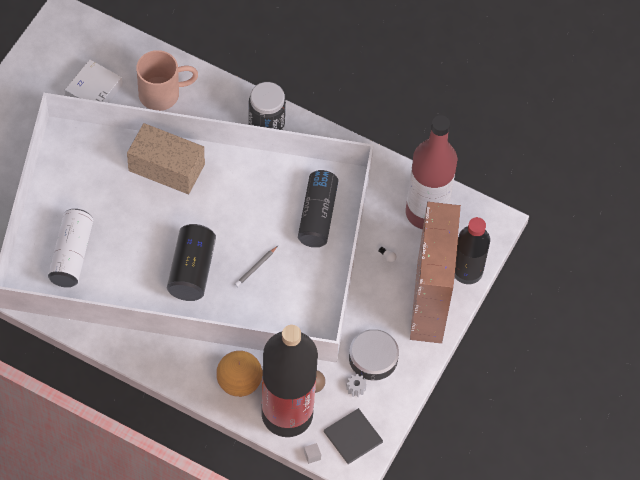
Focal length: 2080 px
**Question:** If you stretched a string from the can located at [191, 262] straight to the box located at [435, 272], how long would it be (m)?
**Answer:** approximately 0.4 m

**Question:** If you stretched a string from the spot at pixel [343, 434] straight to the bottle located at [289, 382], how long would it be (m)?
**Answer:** approximately 0.2 m

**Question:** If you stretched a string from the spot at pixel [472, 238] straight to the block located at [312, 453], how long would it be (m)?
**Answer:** approximately 0.5 m

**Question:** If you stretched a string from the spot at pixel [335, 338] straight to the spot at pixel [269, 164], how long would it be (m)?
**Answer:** approximately 0.4 m

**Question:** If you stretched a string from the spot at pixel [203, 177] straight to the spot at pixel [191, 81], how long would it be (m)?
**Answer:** approximately 0.2 m

